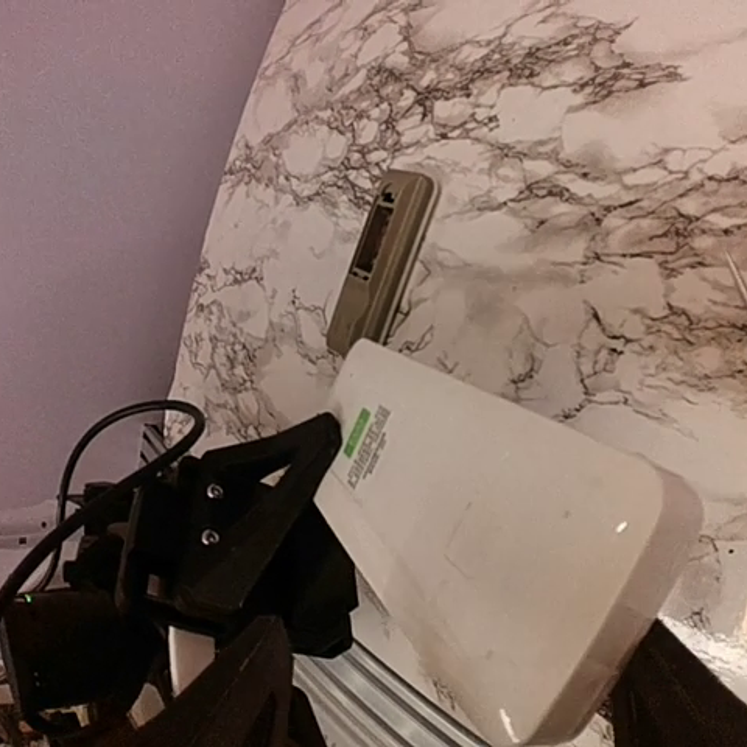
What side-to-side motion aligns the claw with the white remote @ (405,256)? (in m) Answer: Around 0.022 m left.
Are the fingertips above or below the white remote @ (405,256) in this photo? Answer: The fingertips appear below the white remote @ (405,256) in the photo.
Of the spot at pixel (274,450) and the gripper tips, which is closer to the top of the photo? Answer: The spot at pixel (274,450) is closer to the top edge than the gripper tips.
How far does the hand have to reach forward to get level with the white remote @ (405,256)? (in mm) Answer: 274 mm more.
